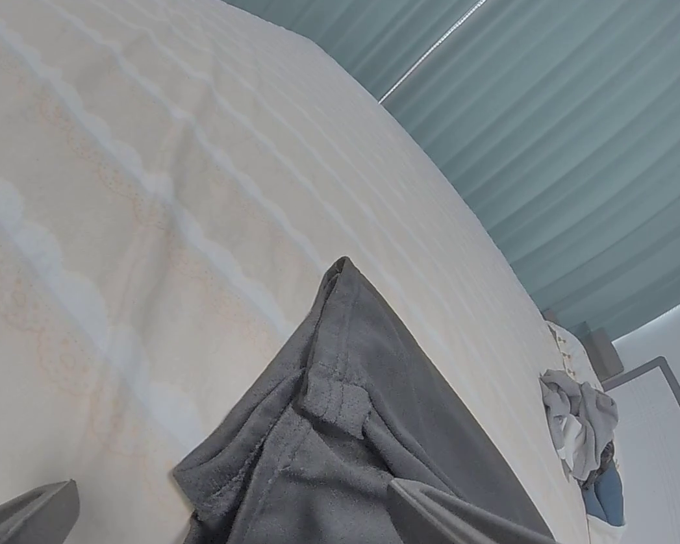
> Now determine: the spot at pixel (360, 411) or the spot at pixel (20, 429), which is farther from the camera?
spot at pixel (360, 411)
> What's the range from the camera to the spot at pixel (198, 242)? (in cm) Round it. Leave out the unit.
16
> What's the distance between the spot at pixel (195, 198) and the spot at pixel (232, 345)? (in cm) Round it. Leave out the unit.
9
> Could you estimate how much farther the spot at pixel (332, 343) is from the camera than the spot at pixel (160, 252)? (in cm) Round it. Leave out the unit.
5
> Compared with the spot at pixel (195, 198), is the spot at pixel (232, 345) closer to the camera?
yes
